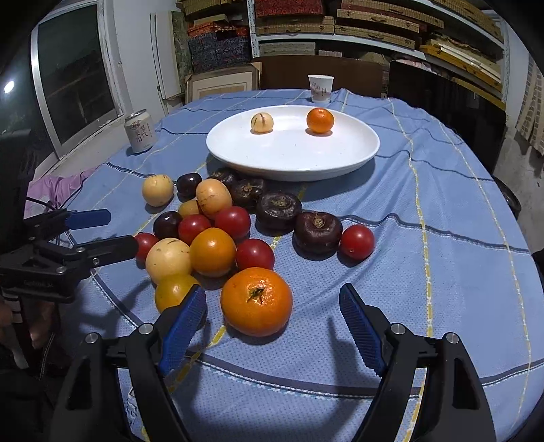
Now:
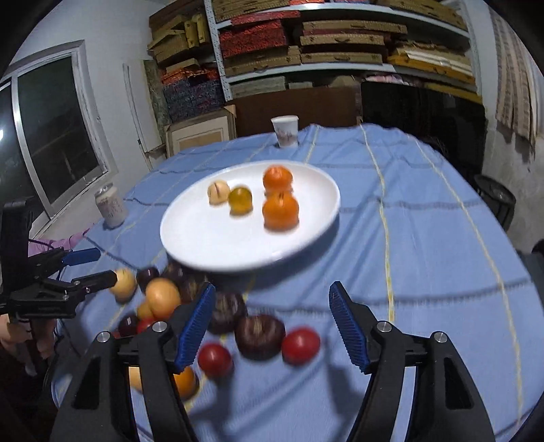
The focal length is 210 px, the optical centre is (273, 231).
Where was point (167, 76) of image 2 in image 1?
[194, 28]
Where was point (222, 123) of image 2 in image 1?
[246, 78]
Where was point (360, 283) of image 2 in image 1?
[396, 209]
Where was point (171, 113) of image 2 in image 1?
[194, 63]
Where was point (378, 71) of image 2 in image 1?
[409, 56]
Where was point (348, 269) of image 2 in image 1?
[387, 197]
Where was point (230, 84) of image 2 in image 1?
[259, 42]
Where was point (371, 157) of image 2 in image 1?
[398, 125]
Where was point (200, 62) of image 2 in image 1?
[229, 19]
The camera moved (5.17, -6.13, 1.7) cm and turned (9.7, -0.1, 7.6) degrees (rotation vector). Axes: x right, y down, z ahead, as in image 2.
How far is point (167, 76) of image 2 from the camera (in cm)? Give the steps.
In image 1: (194, 28)
Lens distortion: too large to triangulate
Depth by eye ≈ 125.3 cm
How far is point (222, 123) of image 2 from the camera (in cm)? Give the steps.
In image 1: (246, 78)
Lens distortion: too large to triangulate
Depth by eye ≈ 132.8 cm
